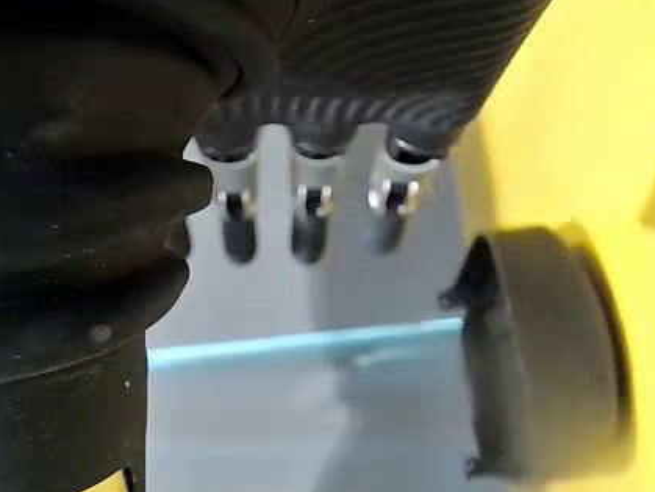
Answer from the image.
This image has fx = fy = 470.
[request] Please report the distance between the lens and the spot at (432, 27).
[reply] 0.085 m
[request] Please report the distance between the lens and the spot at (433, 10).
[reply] 0.081 m
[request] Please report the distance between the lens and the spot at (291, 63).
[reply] 0.088 m
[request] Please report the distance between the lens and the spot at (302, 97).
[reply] 0.099 m
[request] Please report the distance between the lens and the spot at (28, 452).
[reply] 0.069 m
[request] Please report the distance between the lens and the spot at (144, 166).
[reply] 0.064 m
